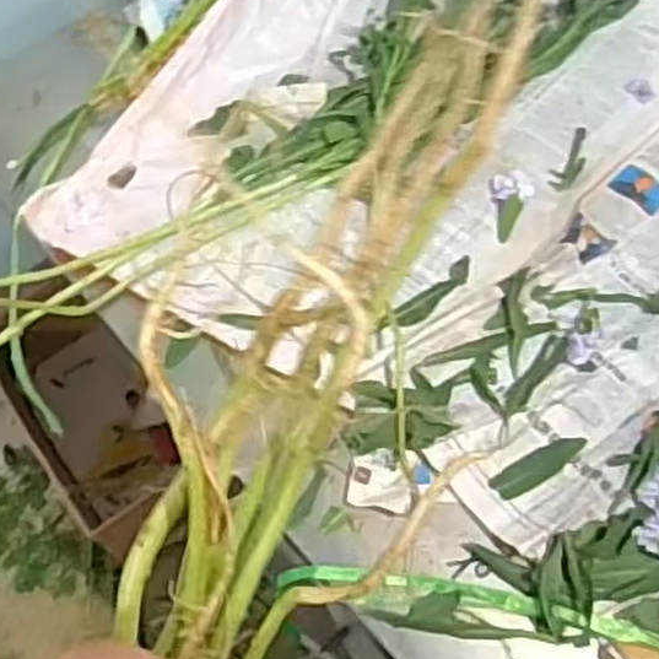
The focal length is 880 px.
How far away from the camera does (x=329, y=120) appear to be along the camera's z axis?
31.63 inches

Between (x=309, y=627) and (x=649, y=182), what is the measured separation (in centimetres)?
70.4

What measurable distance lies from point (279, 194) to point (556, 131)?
0.28m

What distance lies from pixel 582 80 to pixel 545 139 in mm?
91

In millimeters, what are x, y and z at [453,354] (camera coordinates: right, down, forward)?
(102, 18, 730)

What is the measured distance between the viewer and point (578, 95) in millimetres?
867

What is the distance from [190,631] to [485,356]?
1.539ft

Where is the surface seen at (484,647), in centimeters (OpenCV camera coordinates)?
(10.9, 22.1, 64.3)

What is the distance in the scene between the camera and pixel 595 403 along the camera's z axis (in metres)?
0.71

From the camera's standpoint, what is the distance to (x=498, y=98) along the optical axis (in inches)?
11.73

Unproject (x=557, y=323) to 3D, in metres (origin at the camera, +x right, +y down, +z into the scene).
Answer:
(0.194, -0.007, 0.750)

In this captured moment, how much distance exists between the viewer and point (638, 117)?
0.86 metres

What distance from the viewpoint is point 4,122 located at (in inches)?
34.61

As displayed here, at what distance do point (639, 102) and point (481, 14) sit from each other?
0.19 m

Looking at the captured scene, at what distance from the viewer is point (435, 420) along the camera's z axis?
27.82 inches

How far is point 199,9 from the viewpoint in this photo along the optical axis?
34.16 inches

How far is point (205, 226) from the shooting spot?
775mm

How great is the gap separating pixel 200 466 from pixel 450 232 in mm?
542
